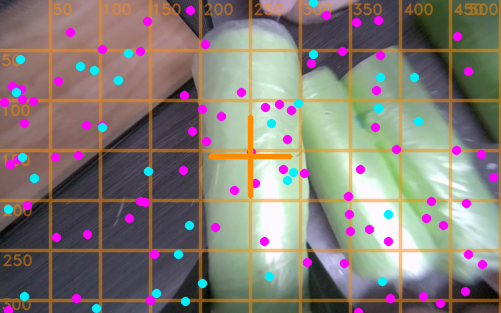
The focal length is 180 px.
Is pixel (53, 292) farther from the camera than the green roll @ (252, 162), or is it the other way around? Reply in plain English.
In terms of distance to the camera, between pixel (53, 292) and the green roll @ (252, 162) the larger belongs to pixel (53, 292).

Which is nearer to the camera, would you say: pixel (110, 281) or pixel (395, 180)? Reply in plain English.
For pixel (110, 281) versus pixel (395, 180), closer to the camera is pixel (395, 180).

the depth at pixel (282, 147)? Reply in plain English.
The scene depth at pixel (282, 147) is 6.6 centimeters.

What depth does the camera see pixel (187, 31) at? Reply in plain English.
Pixel (187, 31) lies at roughly 15.2 centimeters from the camera.

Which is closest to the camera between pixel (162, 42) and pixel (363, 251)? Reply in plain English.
Between pixel (162, 42) and pixel (363, 251), the lens is nearest to pixel (363, 251).

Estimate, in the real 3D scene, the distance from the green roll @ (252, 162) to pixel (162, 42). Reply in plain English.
The distance of the green roll @ (252, 162) from pixel (162, 42) is about 14.9 centimeters.

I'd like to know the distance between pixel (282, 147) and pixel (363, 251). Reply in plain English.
The vector from pixel (282, 147) to pixel (363, 251) has a length of 9.2 centimeters.

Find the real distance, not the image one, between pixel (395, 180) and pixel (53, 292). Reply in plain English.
As the crow flies, pixel (395, 180) to pixel (53, 292) is 25.7 centimeters.

